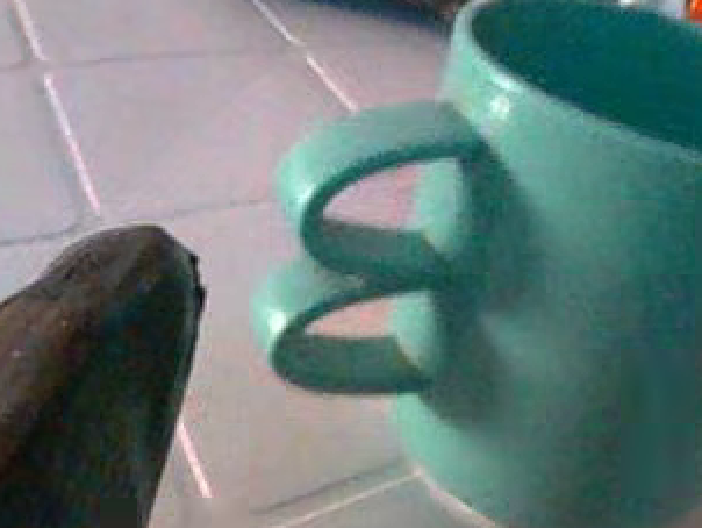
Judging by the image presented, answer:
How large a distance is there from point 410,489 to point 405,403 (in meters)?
0.017

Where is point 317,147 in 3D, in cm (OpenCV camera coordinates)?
(-0.5, -1.9, 15.3)

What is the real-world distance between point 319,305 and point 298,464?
1.75 inches

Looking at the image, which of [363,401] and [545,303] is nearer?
[545,303]

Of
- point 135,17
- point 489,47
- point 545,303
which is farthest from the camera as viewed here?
point 135,17

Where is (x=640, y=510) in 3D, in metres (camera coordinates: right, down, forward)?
(0.055, 0.047, 0.178)

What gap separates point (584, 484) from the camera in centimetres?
17.3

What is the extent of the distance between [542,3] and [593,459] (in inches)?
3.60

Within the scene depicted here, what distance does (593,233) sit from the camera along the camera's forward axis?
145 mm

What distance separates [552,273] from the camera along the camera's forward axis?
151 millimetres

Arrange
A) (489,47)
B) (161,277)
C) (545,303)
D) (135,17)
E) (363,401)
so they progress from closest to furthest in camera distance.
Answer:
1. (161,277)
2. (545,303)
3. (489,47)
4. (363,401)
5. (135,17)

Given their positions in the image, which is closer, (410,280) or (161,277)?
(161,277)

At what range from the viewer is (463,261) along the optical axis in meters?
0.162

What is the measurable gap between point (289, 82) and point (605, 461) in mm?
219

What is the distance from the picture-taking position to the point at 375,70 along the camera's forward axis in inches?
14.87

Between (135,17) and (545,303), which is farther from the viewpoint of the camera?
(135,17)

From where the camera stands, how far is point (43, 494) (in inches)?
2.67

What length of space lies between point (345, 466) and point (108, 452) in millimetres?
119

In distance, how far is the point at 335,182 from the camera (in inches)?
5.84

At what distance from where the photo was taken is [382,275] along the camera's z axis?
16.1 cm

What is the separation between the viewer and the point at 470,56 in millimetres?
154

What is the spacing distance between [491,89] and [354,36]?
27.1cm

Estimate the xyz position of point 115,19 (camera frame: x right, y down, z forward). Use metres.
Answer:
(-0.093, -0.097, 0.371)
